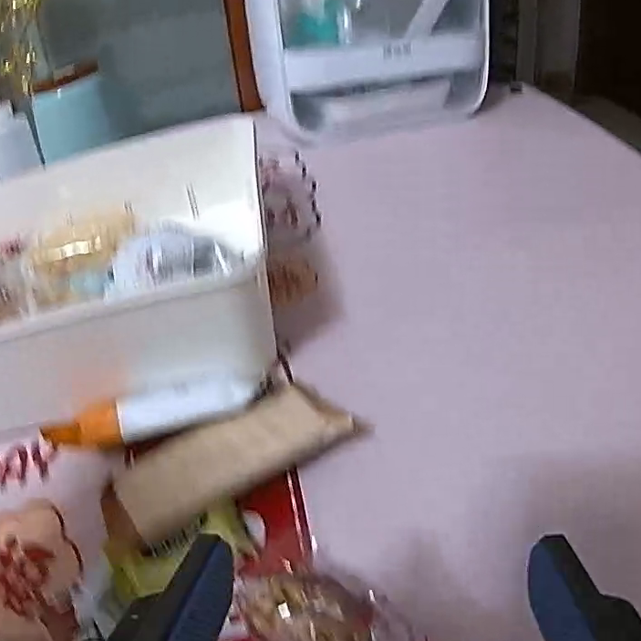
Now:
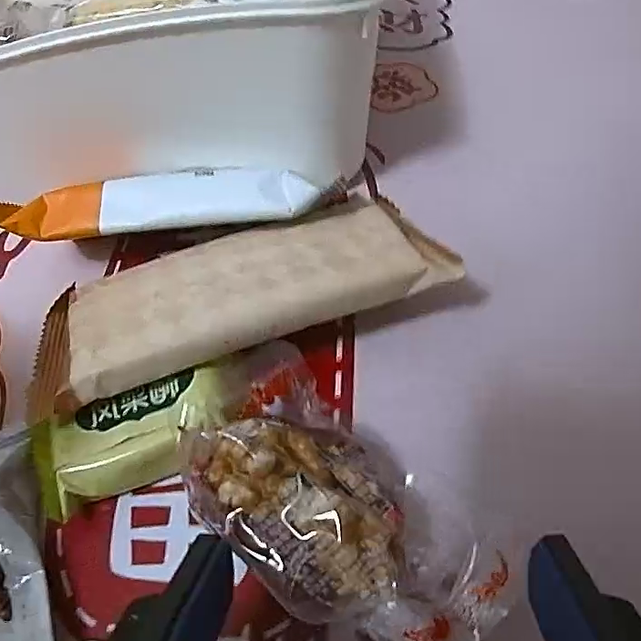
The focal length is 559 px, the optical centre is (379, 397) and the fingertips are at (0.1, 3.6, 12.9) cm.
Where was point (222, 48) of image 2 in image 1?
[171, 312]
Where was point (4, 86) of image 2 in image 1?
[18, 350]
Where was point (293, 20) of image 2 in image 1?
[216, 291]
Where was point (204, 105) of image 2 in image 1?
[167, 345]
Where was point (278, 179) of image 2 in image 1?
[228, 386]
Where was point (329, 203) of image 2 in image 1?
[263, 393]
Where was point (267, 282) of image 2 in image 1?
[237, 453]
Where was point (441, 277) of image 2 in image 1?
[340, 428]
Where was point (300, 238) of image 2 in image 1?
[250, 421]
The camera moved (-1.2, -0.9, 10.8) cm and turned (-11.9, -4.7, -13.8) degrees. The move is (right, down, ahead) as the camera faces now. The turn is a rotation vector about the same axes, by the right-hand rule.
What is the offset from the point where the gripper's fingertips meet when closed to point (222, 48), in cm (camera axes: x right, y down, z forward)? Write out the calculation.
Match in image 1: (171, 312)
Lens distortion: too large to triangulate
Depth by eye ≈ 14.4 cm
Right of the camera ≈ -4.9 cm
Down from the camera ≈ -10.8 cm
Offset = (right, down, depth) - fingertips = (-4.9, -10.8, 14.4) - (0.1, 3.6, 12.9) = (-5.0, -14.4, 1.5) cm
If I closed now, would that point be between the fingertips? no
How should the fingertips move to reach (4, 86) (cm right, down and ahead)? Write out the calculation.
Match in image 1: (18, 350)
Lens distortion: too large to triangulate
Depth by eye ≈ 14.3 cm
Right of the camera ≈ -13.4 cm
Down from the camera ≈ -11.2 cm
Offset = (right, down, depth) - fingertips = (-13.4, -11.2, 14.3) - (0.1, 3.6, 12.9) = (-13.5, -14.8, 1.4) cm
If I closed now, would that point be between the fingertips? no
